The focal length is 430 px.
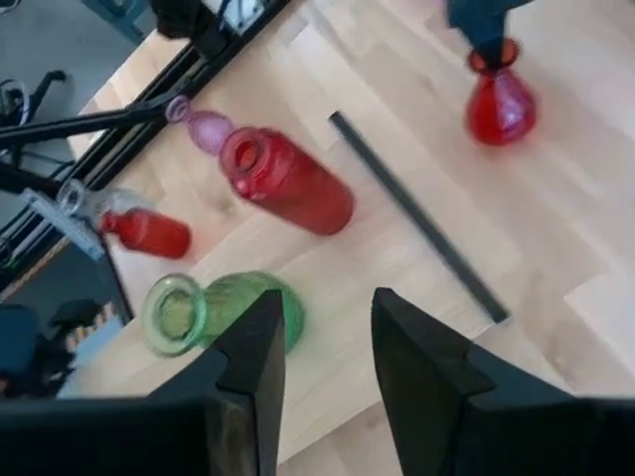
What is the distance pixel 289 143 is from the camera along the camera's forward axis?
0.28 metres

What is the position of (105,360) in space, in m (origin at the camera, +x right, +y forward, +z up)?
(-0.230, 0.447, -0.132)

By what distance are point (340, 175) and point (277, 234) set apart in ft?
0.26

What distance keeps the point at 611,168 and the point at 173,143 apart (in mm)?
571

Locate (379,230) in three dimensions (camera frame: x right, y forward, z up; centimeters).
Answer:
(4.9, 35.6, 0.6)

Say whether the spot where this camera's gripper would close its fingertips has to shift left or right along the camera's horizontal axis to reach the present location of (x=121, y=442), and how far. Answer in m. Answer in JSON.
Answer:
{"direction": "left", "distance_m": 0.019}

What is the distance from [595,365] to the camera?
409 mm

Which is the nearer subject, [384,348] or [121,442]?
[121,442]

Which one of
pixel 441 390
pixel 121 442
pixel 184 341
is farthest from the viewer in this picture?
pixel 184 341

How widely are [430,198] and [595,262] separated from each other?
16.8 centimetres

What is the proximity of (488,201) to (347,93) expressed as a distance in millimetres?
228

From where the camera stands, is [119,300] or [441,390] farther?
[119,300]

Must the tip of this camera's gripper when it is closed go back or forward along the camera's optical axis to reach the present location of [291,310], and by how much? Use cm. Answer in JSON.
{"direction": "forward", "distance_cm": 23.7}

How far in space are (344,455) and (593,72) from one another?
0.48m

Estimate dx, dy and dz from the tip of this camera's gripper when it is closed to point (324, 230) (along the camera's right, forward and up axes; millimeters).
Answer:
(3, 243, 24)

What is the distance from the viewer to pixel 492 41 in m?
0.38

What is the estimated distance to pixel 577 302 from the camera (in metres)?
0.42

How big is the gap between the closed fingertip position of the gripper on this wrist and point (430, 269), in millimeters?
239

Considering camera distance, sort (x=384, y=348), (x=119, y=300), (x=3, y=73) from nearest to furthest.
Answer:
(x=384, y=348), (x=119, y=300), (x=3, y=73)

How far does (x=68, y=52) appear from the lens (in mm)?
2154

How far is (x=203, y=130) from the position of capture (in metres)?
0.55

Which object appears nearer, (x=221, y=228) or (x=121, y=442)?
(x=121, y=442)

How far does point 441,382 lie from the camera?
70mm

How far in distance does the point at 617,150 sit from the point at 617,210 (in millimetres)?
60

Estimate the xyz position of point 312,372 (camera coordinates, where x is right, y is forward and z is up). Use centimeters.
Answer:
(-0.5, 35.5, -11.1)

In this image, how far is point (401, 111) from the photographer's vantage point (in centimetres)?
52.8

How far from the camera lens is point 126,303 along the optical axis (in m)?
0.65
